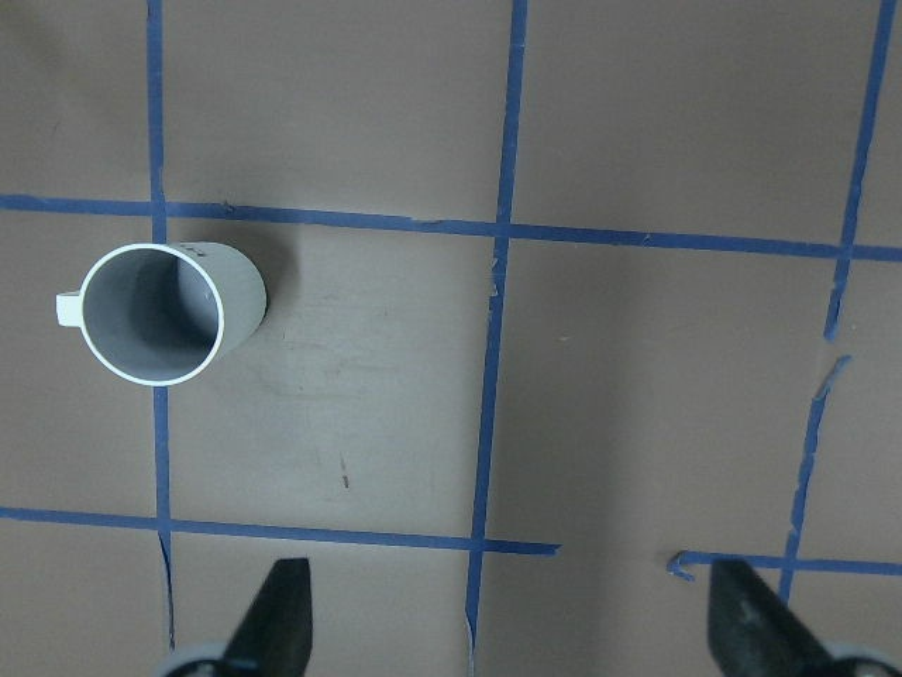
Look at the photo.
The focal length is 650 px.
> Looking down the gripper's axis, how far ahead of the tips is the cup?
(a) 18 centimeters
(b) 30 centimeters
(b) 30 centimeters
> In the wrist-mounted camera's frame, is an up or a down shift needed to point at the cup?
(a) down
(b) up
(b) up
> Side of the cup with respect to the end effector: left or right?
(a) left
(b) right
(a) left
